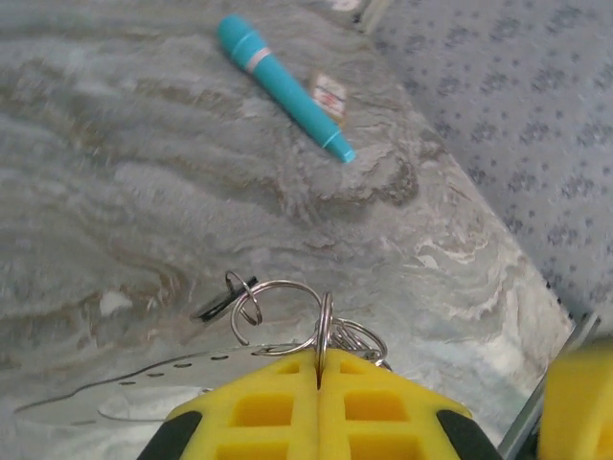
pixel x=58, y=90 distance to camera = 0.344 metres
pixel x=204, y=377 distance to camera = 0.284 metres
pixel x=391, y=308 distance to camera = 0.414 metres
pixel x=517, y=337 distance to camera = 0.498 metres
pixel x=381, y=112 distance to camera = 0.613 metres
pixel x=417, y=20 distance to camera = 0.744 metres
